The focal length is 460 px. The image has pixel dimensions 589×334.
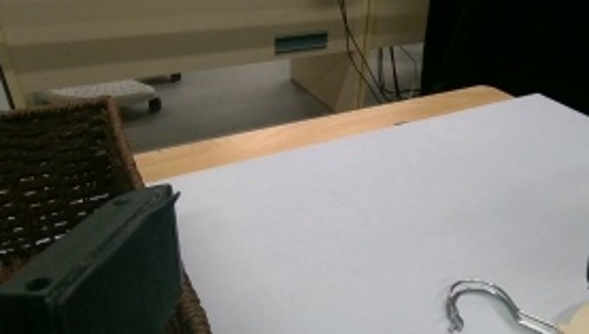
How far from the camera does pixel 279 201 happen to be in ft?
1.476

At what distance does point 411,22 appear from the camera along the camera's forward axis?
1.789m

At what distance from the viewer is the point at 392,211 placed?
0.438m

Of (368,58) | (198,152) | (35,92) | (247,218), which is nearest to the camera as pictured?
(247,218)

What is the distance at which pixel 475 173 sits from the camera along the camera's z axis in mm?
501

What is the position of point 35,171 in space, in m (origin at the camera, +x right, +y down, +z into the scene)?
(-0.188, 0.003, 0.353)

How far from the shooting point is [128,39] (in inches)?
55.28

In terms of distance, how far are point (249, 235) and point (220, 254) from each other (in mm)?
33

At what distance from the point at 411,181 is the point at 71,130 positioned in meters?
0.317

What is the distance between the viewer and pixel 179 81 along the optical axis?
224.1cm

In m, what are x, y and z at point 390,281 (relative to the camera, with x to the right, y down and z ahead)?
(0.077, 0.091, 0.360)

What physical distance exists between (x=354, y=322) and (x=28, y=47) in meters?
1.307

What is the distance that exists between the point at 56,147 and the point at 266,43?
4.311 ft

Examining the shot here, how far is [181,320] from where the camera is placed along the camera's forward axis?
0.181 m

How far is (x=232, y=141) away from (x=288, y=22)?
1.114m

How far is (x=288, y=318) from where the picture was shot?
0.328 meters

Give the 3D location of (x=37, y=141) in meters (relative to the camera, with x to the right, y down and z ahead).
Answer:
(-0.182, -0.018, 0.345)

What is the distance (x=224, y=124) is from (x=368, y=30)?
2.216 ft

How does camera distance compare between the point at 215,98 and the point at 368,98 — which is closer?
the point at 368,98

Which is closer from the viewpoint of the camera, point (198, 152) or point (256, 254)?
point (256, 254)

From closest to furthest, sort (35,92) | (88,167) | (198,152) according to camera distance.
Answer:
(88,167) → (198,152) → (35,92)

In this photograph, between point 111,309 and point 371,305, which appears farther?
point 371,305

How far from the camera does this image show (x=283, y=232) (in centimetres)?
40.9
